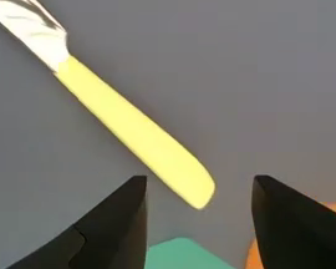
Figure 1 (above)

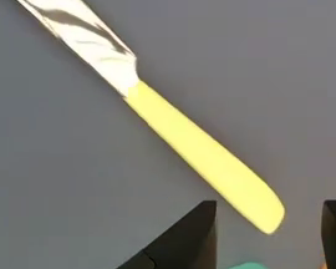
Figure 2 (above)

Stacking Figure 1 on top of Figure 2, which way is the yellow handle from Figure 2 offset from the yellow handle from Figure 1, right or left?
right
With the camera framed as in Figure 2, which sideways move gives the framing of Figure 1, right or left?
right
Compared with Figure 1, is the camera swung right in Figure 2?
no
